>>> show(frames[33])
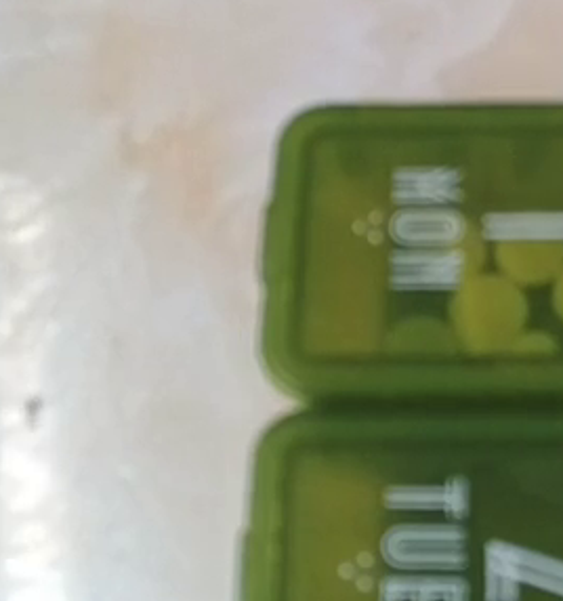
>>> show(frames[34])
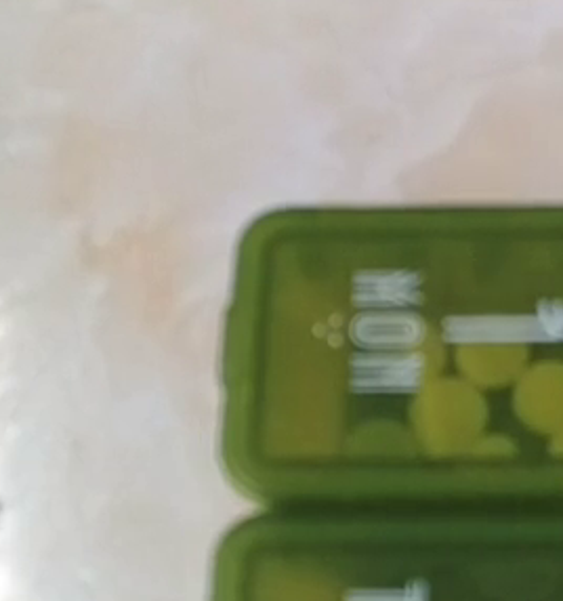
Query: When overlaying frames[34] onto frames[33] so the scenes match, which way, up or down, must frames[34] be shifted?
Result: Up
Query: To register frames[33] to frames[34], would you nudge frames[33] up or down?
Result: Down
